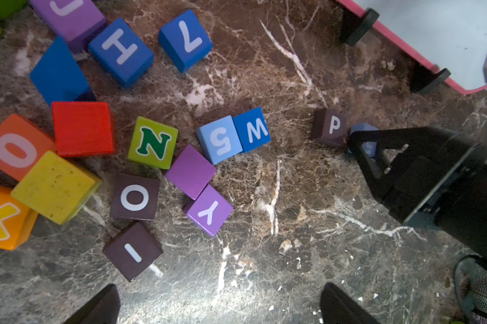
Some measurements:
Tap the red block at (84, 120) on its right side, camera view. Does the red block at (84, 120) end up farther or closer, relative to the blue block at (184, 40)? farther
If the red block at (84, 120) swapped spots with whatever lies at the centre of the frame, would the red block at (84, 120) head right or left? right
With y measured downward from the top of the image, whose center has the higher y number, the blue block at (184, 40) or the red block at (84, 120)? the red block
